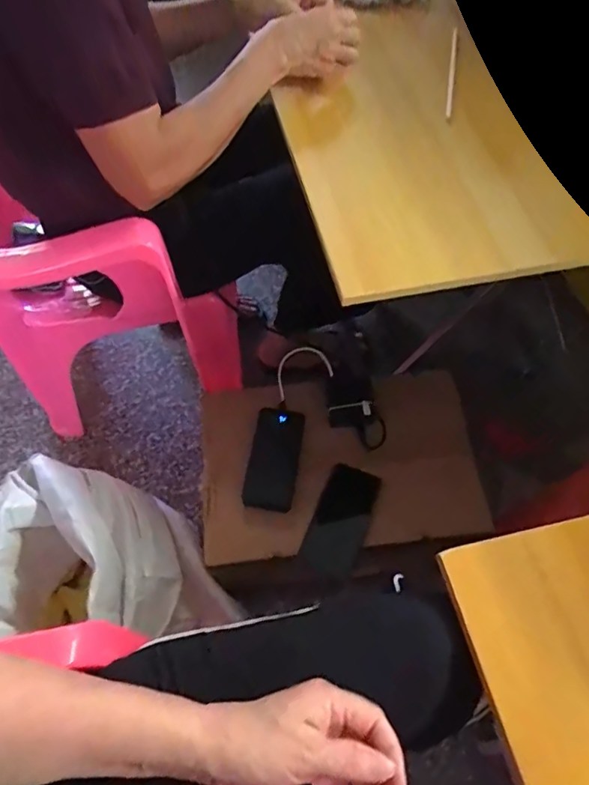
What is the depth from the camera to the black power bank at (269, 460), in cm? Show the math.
Opposite edges: (284, 408), (264, 510)
Physical size across the line of sight ≈ 15.9 cm
Size in the image = √((284 − 264)² + (510 − 408)²) = 104 px
Focal length ≈ 520 px
Depth = focal length × physical size ÷ size in the image = 520 × 15.9 ÷ 104 = 79.5 cm
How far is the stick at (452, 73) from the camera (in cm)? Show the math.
Opposite edges: (456, 26), (448, 121)
Physical size across the line of sight ≈ 13.2 cm
Size in the image = √((456 − 448)² + (121 − 26)²) = 95 px
Depth = focal length × physical size ÷ size in the image = 520 × 13.2 ÷ 95 = 72.3 cm
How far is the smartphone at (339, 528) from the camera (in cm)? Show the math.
Opposite edges: (361, 470), (320, 574)
Physical size across the line of sight ≈ 16.6 cm
Size in the image = √((361 − 320)² + (574 − 470)²) = 112 px
Depth = focal length × physical size ÷ size in the image = 520 × 16.6 ÷ 112 = 77.1 cm
